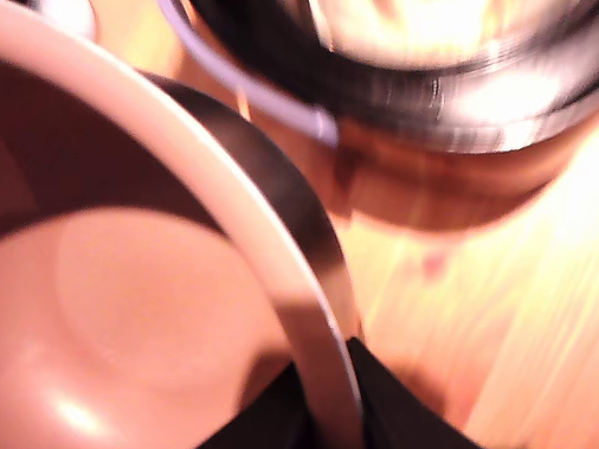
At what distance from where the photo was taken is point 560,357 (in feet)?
1.23

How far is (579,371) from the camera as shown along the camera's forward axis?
1.219ft

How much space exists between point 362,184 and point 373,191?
0.034ft

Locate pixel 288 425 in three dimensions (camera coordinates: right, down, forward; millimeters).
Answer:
(-2, 34, 90)

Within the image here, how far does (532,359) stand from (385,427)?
33.6 cm

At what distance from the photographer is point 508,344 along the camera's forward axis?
38.5 centimetres

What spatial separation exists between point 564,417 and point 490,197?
16.3cm

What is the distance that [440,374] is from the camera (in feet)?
1.30

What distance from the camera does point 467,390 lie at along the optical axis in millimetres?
390

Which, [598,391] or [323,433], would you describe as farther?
[598,391]

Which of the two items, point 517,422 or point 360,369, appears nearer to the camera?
point 360,369

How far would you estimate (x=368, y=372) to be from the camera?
10.9 cm

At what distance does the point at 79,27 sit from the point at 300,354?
47.2 centimetres

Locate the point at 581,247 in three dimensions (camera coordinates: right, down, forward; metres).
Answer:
(0.200, 0.016, 0.377)

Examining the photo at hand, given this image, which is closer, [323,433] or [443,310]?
[323,433]

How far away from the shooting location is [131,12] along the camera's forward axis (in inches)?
19.31

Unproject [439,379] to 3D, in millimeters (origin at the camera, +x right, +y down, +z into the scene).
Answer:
(104, 115, 395)

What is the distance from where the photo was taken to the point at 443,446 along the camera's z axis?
0.08 meters

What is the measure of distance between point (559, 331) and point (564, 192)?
9.9 centimetres

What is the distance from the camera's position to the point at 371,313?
1.354 feet
